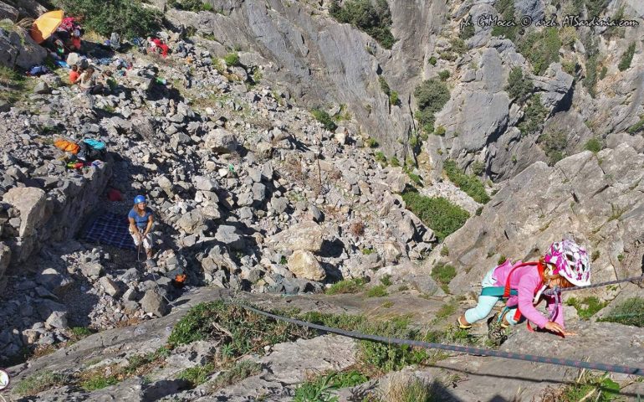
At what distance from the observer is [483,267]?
10.6 m

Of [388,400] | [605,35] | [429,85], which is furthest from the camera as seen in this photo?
[605,35]

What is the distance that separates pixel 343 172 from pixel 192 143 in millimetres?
6315

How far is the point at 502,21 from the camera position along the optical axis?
26.9 m

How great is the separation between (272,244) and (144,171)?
171 inches

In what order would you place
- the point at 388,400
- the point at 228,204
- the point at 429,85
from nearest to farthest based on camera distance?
1. the point at 388,400
2. the point at 228,204
3. the point at 429,85

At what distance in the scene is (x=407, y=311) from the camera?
24.9 feet

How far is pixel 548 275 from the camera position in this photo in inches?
162

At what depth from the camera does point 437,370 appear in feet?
14.1

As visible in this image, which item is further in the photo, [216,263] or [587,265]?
[216,263]

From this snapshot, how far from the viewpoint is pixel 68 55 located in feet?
47.3

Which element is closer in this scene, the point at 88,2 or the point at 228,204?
the point at 228,204

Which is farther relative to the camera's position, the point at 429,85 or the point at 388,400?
the point at 429,85

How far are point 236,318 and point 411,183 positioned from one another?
1614 centimetres

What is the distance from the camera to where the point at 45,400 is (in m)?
4.15

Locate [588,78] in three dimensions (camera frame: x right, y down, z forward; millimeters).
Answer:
(19089, -8780, 29578)

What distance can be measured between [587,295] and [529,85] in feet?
69.9

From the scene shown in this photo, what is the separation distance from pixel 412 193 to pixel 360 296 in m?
9.86

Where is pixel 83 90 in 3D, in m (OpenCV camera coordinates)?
(-7.64, -3.55, 13.21)

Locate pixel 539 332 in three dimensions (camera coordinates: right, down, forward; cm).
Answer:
(221, 134, 420)

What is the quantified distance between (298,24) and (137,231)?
16.5 meters

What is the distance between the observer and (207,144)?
48.8ft

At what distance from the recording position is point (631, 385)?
119 inches
